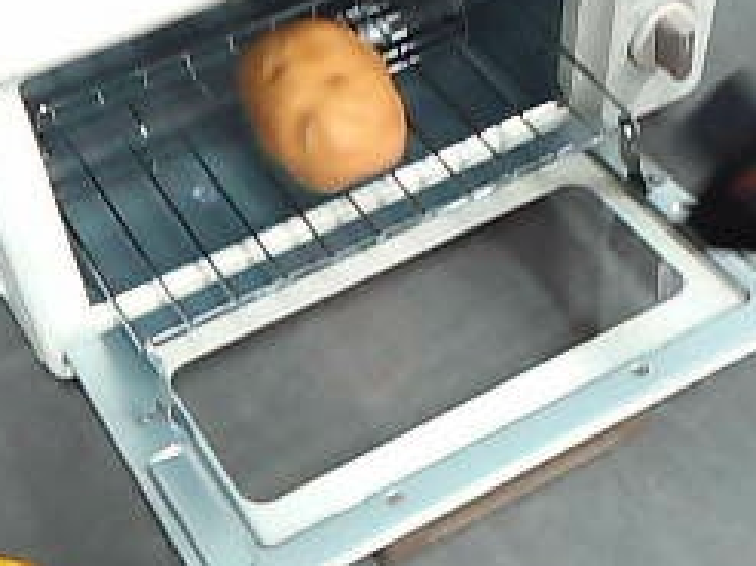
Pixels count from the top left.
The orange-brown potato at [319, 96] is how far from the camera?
approximately 61.9 cm

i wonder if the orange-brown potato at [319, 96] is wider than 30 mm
yes

